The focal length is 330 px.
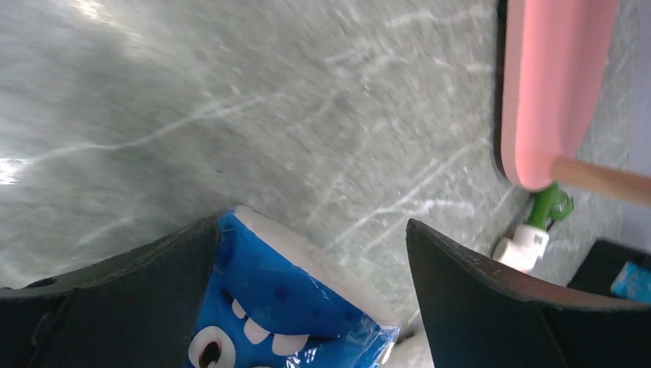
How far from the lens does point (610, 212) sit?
70.0cm

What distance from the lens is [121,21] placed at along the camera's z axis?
149mm

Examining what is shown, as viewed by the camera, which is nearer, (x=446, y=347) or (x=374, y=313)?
(x=446, y=347)

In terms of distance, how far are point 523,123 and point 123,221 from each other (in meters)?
0.345

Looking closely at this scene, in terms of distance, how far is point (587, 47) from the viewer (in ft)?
1.135

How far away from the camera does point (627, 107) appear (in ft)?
1.825

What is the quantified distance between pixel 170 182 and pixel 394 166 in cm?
17.5

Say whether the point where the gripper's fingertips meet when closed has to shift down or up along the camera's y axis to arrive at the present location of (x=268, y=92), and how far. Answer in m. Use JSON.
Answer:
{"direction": "up", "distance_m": 0.074}

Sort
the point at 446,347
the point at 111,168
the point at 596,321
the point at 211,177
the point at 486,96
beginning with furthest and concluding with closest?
the point at 486,96
the point at 211,177
the point at 111,168
the point at 446,347
the point at 596,321

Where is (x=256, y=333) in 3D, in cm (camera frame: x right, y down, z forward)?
(-3.0, 6.4, 14.2)

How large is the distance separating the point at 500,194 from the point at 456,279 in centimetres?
35.4

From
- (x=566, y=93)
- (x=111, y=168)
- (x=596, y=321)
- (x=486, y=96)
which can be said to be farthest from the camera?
(x=566, y=93)

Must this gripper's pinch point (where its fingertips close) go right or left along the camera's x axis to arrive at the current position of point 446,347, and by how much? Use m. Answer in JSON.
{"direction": "right", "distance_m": 0.043}

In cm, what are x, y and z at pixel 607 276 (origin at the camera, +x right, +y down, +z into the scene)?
(56.3, 18.0, 65.1)

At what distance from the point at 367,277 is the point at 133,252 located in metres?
0.240

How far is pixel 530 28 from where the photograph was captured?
27.7 centimetres

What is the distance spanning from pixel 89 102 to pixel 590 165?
1.496 ft

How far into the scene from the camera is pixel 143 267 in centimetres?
8.8

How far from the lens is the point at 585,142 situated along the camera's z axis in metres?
0.502

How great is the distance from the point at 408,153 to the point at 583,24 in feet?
0.764

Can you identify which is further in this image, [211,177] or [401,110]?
[401,110]

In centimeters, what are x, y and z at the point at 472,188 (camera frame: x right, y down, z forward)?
(16.1, 0.2, 36.0)

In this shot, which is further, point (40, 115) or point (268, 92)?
point (268, 92)

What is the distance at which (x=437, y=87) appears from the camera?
27.9 cm

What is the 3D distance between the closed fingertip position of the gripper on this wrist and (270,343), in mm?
53

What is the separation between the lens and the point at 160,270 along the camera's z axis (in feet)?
0.318

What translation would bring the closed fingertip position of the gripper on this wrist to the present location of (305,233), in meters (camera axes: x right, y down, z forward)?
(-0.008, 0.018, 0.099)
